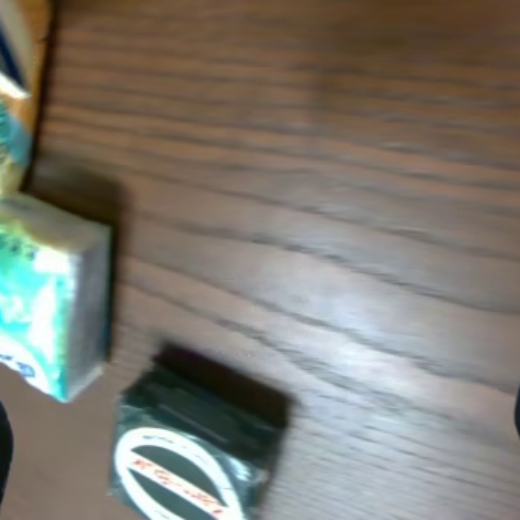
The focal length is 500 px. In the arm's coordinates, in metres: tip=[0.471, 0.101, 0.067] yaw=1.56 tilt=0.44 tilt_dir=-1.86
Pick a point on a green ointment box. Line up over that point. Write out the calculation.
Green ointment box: at (35, 247)
Where the gripper would land: (344, 285)
Gap right in the image ≈ -0.101 m
Gap up in the image ≈ 0.008 m
Image right, in the arm's axes = (cos(yaw), sin(yaw)) = (cos(1.56), sin(1.56)) = (0.011, 1.000)
Image up, in the arm's axes = (-sin(yaw), cos(yaw)) = (-1.000, 0.011)
Move = gap right × image right + gap up × image up = -0.101 × (0.011, 1.000) + 0.008 × (-1.000, 0.011) = (-0.009, -0.101) m
Goal = tip + move = (0.471, 0.101) + (-0.009, -0.101) = (0.462, 0.000) m
Length of the move = √((-0.009)² + (-0.101)²) = 0.101 m
Lined up to begin with (within 0.02 m)? 0.101 ≥ 0.02, so no
